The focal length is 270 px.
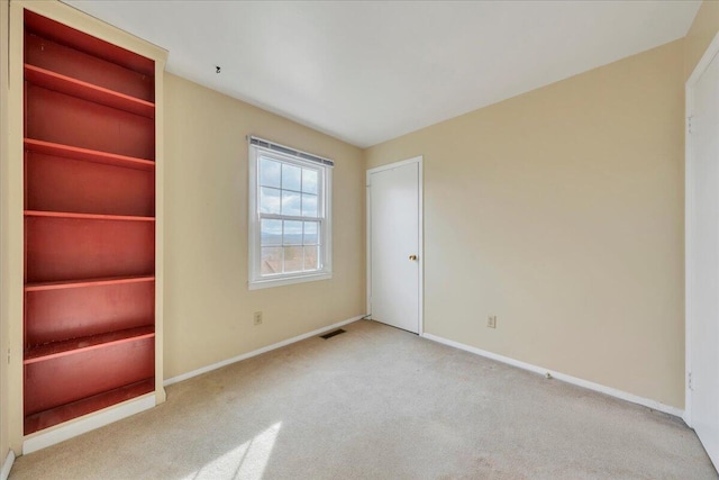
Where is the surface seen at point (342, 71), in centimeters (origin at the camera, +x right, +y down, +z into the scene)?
(-14, -132, 210)

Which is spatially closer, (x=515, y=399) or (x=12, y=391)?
(x=12, y=391)

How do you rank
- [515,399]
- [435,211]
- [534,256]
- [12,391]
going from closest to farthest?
[12,391]
[515,399]
[534,256]
[435,211]

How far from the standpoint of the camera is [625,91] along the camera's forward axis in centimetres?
193

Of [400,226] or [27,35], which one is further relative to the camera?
[400,226]

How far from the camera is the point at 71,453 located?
57.3 inches

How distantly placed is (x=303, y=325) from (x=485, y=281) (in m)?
2.02

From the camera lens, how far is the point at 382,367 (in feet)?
8.00

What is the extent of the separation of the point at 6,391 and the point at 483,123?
3.83 m

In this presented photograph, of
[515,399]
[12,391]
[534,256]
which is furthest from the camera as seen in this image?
[534,256]

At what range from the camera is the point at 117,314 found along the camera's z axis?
6.29ft

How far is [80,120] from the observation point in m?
1.78

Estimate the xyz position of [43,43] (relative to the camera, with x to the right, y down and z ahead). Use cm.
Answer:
(-195, -121, 166)

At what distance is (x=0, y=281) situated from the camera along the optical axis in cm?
133

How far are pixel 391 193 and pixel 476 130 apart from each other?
47.7 inches

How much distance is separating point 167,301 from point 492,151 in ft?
10.3

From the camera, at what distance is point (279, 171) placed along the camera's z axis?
2.89m

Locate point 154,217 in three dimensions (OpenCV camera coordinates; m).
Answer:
(-1.45, -0.16, 1.90)

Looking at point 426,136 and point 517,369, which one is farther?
point 426,136

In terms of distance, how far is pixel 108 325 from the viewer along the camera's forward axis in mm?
1882

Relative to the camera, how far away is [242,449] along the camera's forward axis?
149 cm

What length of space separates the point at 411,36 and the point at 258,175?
179 centimetres

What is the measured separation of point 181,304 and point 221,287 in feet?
1.09
